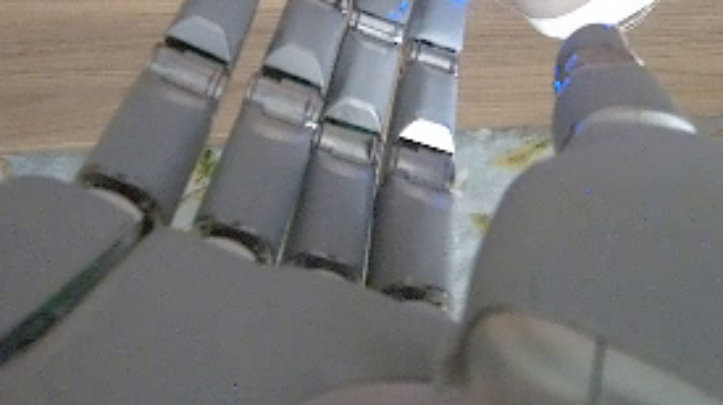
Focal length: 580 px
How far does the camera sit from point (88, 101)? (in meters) Depth: 0.424m.
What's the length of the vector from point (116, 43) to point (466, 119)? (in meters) Somewhere around 0.266m.
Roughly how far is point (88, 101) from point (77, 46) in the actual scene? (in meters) Roughly 0.067m.
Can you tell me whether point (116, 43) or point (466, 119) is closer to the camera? Point (116, 43) is in front.
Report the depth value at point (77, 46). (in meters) The depth is 0.364m.
